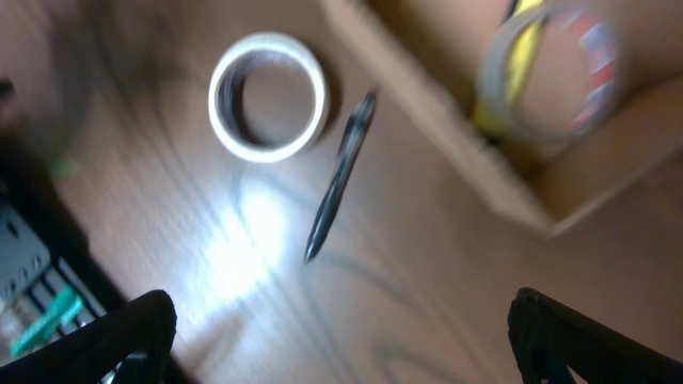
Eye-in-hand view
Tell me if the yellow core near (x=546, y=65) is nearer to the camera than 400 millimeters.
yes
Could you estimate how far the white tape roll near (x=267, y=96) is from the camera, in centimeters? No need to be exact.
The z-distance from the camera to the white tape roll near (x=267, y=96) is 28 centimeters.
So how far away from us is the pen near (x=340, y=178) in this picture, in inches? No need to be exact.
Relative to the camera, the pen near (x=340, y=178) sits at a depth of 11 inches.
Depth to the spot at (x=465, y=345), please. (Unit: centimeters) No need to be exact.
From the viewpoint of this photo, the spot at (x=465, y=345) is 27 centimeters away.
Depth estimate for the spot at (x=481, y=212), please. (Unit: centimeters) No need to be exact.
The spot at (x=481, y=212) sits 26 centimeters from the camera.
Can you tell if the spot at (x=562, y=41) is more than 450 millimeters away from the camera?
no
